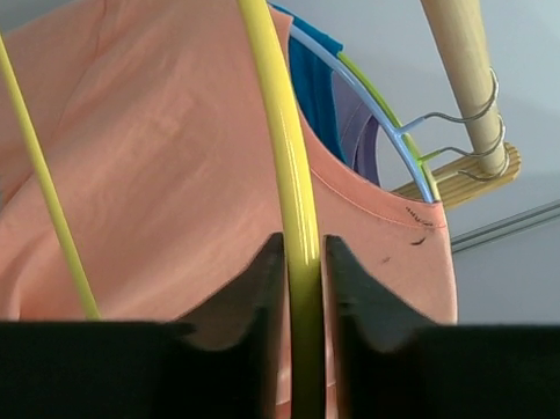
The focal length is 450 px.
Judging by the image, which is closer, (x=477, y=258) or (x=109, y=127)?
(x=109, y=127)

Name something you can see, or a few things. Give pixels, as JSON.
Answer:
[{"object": "bare yellow hanger", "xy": [276, 102]}, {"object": "blue hanger", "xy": [348, 79]}]

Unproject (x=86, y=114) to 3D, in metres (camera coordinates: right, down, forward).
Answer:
(-0.159, -0.079, 0.381)

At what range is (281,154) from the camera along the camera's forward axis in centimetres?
11.5

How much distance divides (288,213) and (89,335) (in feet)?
0.265

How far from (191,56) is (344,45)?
0.356 metres

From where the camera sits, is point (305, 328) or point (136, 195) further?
point (136, 195)

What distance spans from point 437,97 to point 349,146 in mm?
305

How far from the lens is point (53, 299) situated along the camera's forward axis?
423 mm

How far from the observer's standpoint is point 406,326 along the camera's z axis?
0.074m

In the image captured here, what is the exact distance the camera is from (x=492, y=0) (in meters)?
0.601

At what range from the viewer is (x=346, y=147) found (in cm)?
52.2

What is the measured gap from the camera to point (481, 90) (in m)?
0.303

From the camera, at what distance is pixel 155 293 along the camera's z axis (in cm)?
40.4

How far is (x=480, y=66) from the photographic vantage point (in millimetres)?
278

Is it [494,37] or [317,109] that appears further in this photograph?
[494,37]

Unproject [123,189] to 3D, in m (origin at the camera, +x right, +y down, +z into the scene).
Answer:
(-0.134, -0.018, 0.400)

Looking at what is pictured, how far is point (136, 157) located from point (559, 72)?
696 mm
